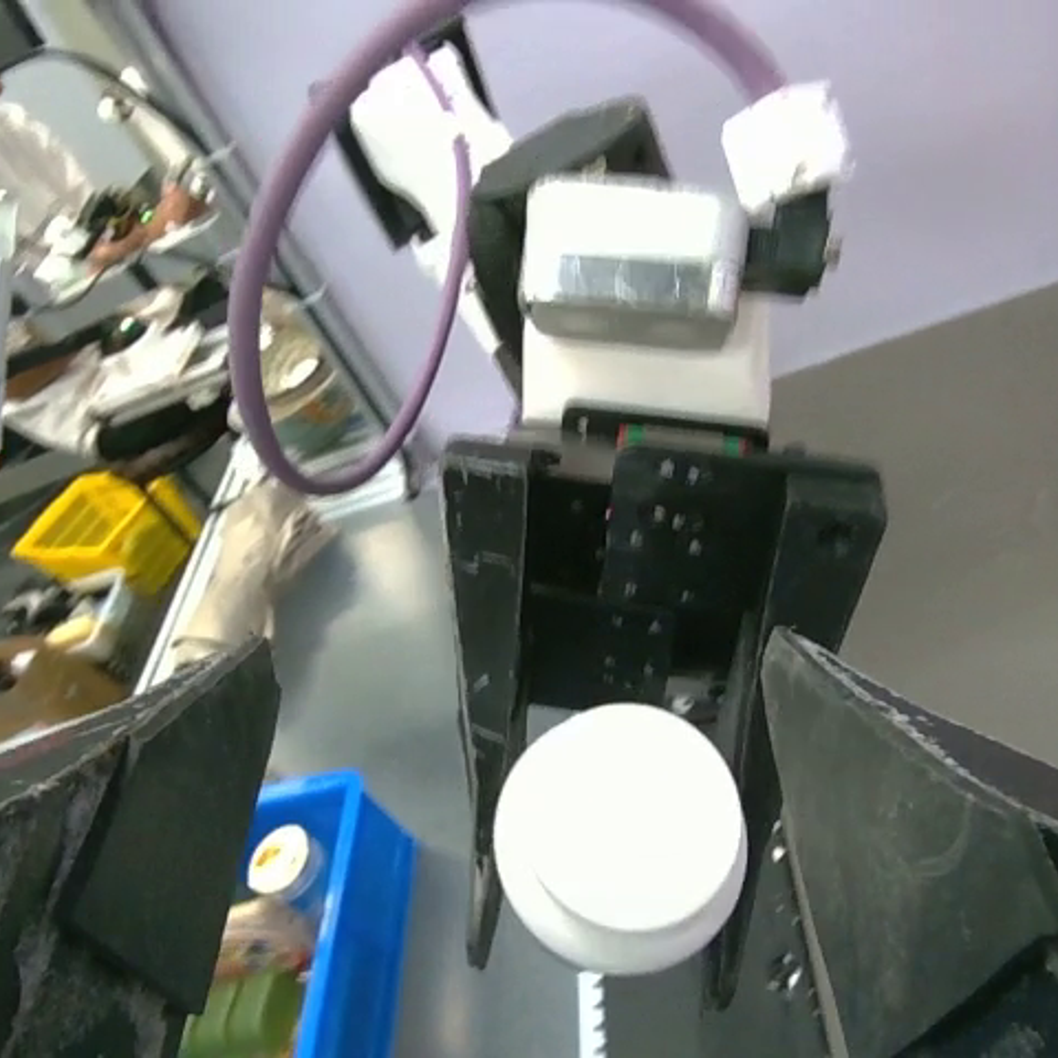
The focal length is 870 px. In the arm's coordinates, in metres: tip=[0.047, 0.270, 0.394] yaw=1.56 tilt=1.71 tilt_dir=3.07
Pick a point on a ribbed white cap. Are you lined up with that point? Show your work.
Ribbed white cap: pixel (622, 838)
Spot straight below the gripper: (564, 720)
Gap right in the picture ≈ 0.007 m
Gap up in the picture ≈ -0.021 m
Picture right, in the arm's axes = (cos(yaw), sin(yaw)) = (cos(1.56), sin(1.56)) = (0.011, 1.000)
Picture up, in the arm's axes = (-sin(yaw), cos(yaw)) = (-1.000, 0.011)
Move = gap right · picture right + gap up · picture up = 0.007 · (0.011, 1.000) + (-0.021) · (-1.000, 0.011) = (0.021, 0.007) m
Goal = tip + move = (0.047, 0.270) + (0.021, 0.007) = (0.068, 0.277) m
Distance to move = √(0.021² + 0.007²) = 0.022 m
Lined up (within 0.02 m)? 0.022 ≥ 0.02, so no
